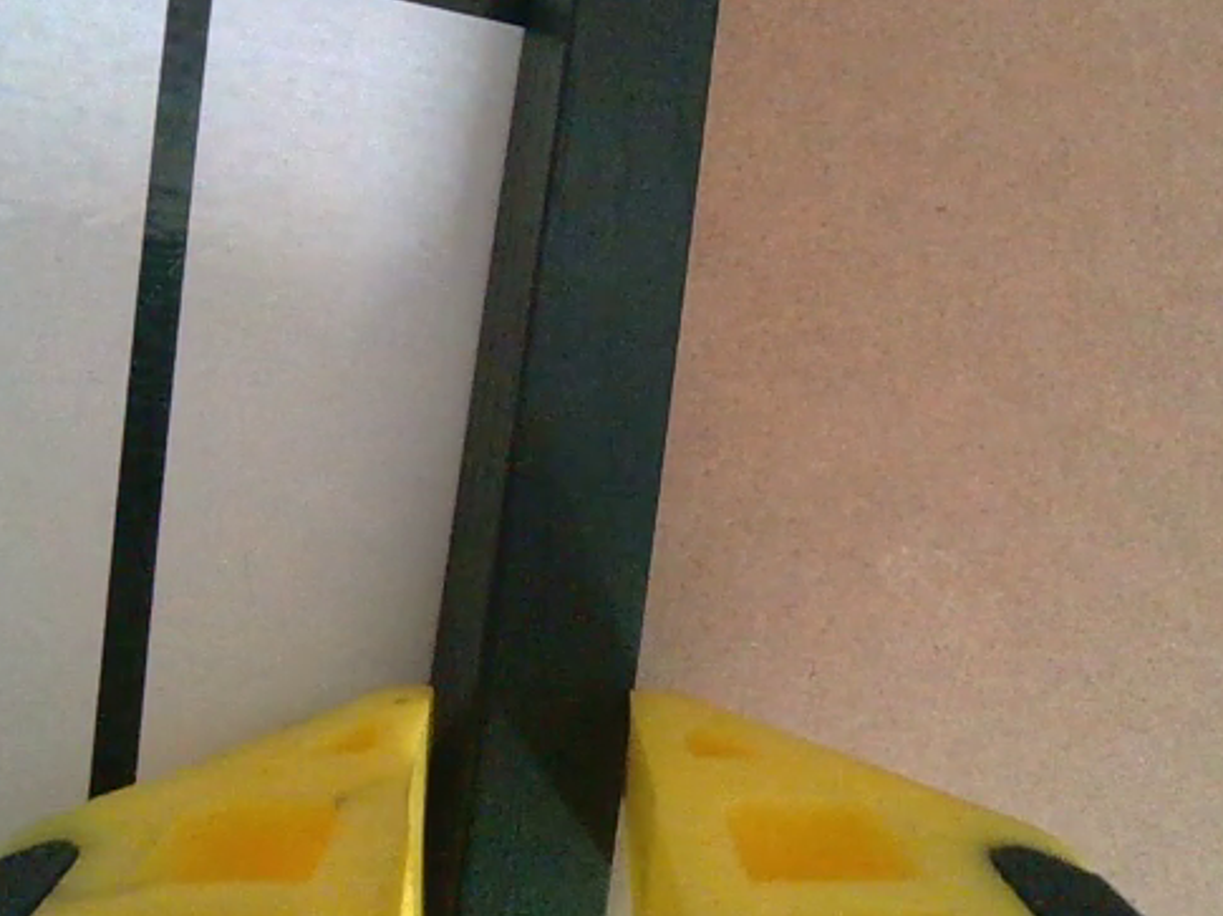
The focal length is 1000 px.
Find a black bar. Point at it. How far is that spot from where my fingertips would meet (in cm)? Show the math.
Where the fingertips would meet: pixel (529, 740), depth ≈ 9.4 cm
Black bar: pixel (538, 634), depth ≈ 9.1 cm
Forward = object depth - fingertip depth = 9.1 - 9.4 = -0.3 cm
Right of the fingertips ≈ 0.1 cm
Down from the fingertips ≈ -1.1 cm
Total distance = √(forward² + right² + down²) = √((-0.3)² + 0.1² + (-1.1)²) = 1.1 cm
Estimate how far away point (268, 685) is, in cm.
9.4
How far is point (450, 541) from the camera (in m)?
0.10
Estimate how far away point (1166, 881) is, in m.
0.13
